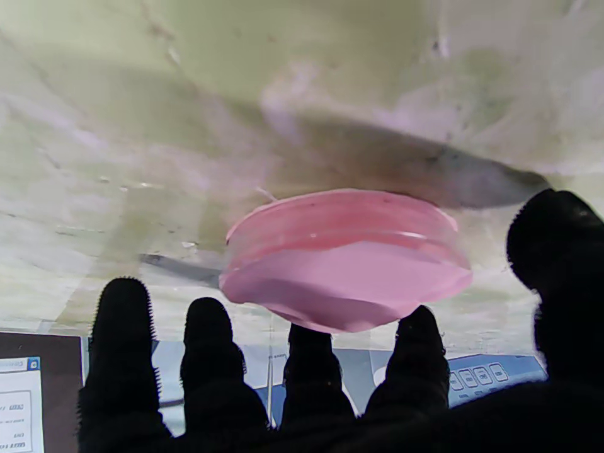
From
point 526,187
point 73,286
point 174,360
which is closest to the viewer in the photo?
point 526,187

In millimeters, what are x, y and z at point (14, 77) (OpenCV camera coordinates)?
(-53, -27, 64)

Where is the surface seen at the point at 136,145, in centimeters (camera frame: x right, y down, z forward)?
(-3.8, -1.9, 8.0)

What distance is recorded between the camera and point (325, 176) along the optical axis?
8.9cm

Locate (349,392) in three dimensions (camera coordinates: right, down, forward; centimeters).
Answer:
(6.5, 22.8, 47.1)

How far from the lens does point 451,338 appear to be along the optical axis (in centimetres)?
35.5

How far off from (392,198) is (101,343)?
0.307 ft

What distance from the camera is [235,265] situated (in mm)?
101

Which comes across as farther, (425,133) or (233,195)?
(233,195)

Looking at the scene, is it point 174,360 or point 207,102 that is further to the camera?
point 174,360

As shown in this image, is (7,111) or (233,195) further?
(233,195)

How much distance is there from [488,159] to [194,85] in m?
0.071

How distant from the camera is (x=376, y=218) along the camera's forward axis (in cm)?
8.7

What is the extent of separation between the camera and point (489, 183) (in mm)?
95

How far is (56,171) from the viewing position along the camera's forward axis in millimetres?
89

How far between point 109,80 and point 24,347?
1.439 ft

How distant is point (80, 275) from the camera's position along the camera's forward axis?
0.164 m

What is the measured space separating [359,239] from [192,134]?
0.046 meters

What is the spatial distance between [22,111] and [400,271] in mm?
98

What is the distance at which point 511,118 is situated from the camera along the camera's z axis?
0.073 m

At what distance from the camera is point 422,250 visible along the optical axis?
9.0cm

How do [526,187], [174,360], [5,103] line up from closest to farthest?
[5,103], [526,187], [174,360]
